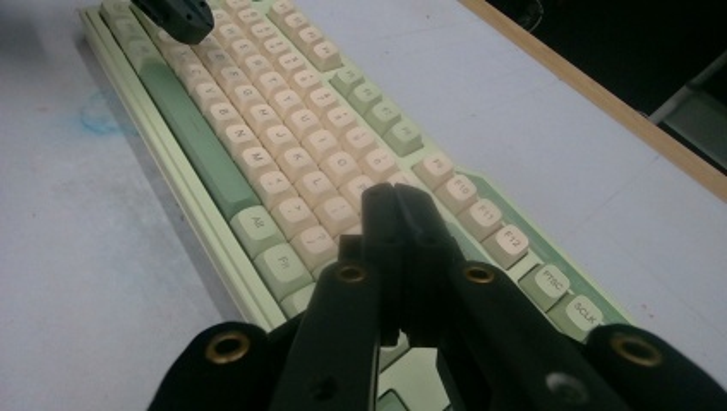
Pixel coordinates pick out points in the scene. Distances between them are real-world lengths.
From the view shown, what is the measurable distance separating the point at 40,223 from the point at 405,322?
188mm

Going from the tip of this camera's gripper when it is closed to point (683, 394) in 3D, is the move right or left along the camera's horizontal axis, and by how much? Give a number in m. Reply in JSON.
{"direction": "right", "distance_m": 0.035}

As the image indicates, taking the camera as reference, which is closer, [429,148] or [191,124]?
[191,124]

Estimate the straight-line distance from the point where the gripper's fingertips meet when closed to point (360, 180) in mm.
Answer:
87

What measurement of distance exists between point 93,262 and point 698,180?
19.23 inches

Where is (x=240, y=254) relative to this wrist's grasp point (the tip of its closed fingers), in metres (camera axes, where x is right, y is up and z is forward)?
(-0.063, -0.015, 0.055)

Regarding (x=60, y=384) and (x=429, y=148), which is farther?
(x=429, y=148)

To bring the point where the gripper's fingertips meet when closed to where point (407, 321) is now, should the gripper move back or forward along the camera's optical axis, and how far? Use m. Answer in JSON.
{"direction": "back", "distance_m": 0.030}

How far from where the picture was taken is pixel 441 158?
8.34 inches

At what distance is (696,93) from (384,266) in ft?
5.514

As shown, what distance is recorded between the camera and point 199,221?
0.574ft

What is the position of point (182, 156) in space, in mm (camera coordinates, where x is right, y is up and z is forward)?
(-93, 25, 192)

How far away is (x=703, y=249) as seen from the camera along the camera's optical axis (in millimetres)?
284

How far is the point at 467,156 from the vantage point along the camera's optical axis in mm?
281

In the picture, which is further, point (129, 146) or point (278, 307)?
point (129, 146)

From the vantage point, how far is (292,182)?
0.639 feet

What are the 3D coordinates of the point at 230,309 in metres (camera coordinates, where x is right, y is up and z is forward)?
(-0.061, -0.048, 0.173)

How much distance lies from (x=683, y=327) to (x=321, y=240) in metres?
0.237

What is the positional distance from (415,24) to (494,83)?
0.350ft

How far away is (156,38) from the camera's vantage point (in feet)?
0.765

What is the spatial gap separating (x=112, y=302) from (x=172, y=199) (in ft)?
0.196

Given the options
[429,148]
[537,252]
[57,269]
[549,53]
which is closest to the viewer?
[57,269]

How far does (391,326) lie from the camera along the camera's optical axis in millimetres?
82

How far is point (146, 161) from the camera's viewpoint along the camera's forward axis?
0.690 ft

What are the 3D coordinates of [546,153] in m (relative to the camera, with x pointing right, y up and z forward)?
(0.152, 0.043, 0.308)

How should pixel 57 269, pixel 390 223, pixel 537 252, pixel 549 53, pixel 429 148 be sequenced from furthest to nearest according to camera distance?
pixel 549 53
pixel 429 148
pixel 537 252
pixel 57 269
pixel 390 223

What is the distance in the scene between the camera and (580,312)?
0.171 meters
